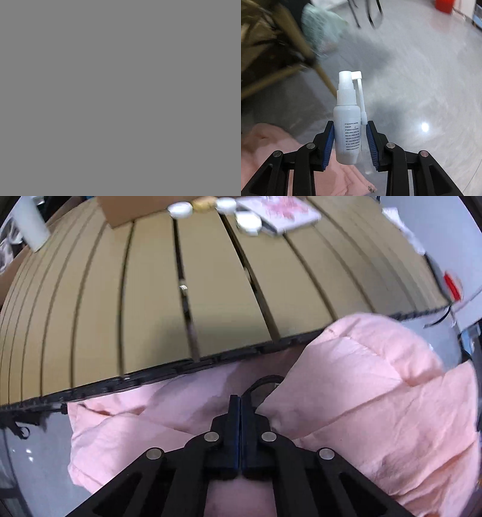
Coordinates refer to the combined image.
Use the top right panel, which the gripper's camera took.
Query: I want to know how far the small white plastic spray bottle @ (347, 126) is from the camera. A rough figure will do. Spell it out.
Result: one hundred three millimetres
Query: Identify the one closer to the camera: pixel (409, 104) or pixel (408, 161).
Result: pixel (408, 161)
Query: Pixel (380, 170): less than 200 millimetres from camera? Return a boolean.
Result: true
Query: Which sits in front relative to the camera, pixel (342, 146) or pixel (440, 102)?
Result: pixel (342, 146)
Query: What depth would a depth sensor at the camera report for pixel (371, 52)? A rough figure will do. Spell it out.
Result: four hundred eighty millimetres
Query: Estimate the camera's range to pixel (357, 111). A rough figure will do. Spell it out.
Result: one hundred seven millimetres
